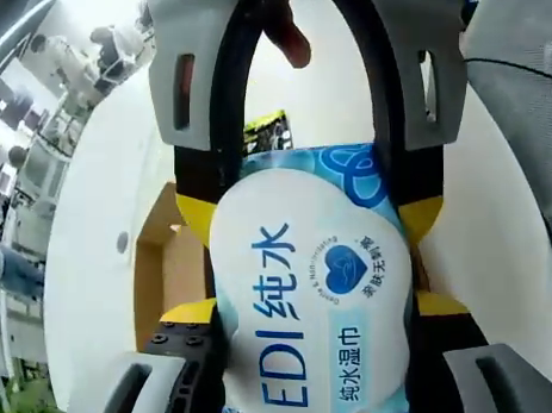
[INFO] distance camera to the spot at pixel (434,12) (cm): 4.4
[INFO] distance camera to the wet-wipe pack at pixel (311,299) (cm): 8.1
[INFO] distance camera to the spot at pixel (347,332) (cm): 7.6
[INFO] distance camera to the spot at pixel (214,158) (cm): 8.9
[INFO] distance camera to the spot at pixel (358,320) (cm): 7.6
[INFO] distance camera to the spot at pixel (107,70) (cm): 216.7
